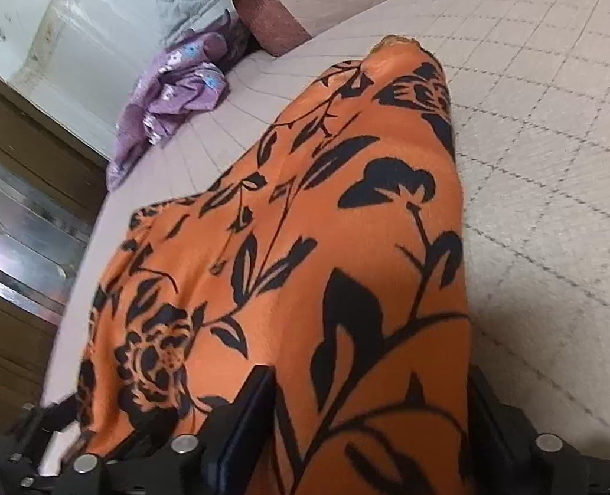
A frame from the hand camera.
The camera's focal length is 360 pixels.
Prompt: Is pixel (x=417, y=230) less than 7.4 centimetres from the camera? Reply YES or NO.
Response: NO

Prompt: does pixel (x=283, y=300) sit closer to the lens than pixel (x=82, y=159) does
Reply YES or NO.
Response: YES

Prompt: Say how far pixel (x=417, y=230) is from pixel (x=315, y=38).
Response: 50.0 centimetres

